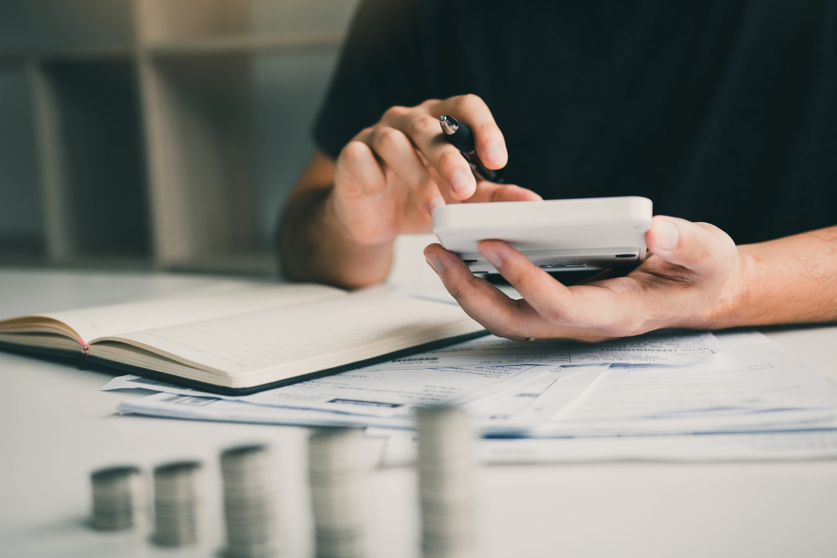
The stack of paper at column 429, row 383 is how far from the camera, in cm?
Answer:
Roughly 43.4cm from the viewpoint.
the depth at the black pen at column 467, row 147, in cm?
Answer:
Approximately 54.0cm.
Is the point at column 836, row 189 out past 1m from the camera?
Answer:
no
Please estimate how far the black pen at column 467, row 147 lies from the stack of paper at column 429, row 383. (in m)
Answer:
I'd say 0.176m.
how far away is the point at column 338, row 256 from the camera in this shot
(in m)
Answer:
About 0.758m from the camera.
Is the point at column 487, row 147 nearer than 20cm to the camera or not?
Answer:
no
